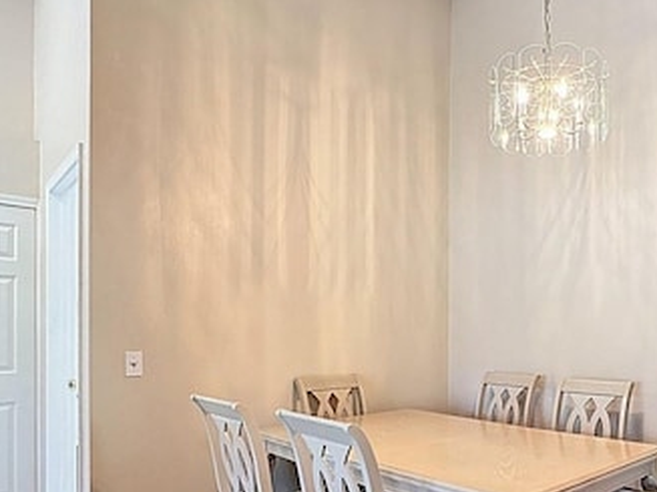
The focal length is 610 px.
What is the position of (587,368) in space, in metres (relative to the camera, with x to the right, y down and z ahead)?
(1.44, 0.67, 3.15)

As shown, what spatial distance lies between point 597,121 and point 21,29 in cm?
380

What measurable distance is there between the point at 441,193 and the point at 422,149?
313 mm

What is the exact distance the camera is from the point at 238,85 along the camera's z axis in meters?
3.40

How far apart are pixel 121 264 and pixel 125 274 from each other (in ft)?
0.15

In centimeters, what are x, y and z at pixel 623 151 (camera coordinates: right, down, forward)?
(158, -51, 313)

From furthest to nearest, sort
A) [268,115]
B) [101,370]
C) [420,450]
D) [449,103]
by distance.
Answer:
[449,103], [268,115], [101,370], [420,450]

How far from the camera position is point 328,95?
3704 mm

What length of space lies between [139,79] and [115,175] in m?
0.47

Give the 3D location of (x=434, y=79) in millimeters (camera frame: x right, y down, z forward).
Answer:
(744, -1100, 4236)

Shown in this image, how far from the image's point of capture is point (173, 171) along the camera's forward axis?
3.16 metres

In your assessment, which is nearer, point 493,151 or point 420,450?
point 420,450

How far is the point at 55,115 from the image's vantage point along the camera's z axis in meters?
3.84

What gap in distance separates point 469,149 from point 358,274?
118 cm

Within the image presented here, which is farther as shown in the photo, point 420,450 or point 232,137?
point 232,137

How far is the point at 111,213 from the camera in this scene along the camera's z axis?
299 cm

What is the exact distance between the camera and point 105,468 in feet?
9.36

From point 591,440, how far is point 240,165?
2.19m

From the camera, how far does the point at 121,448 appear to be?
290 cm

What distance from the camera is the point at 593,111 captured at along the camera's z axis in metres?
2.81

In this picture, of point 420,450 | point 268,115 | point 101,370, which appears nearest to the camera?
point 420,450

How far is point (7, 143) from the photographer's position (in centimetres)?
421

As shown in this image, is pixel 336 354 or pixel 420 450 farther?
pixel 336 354
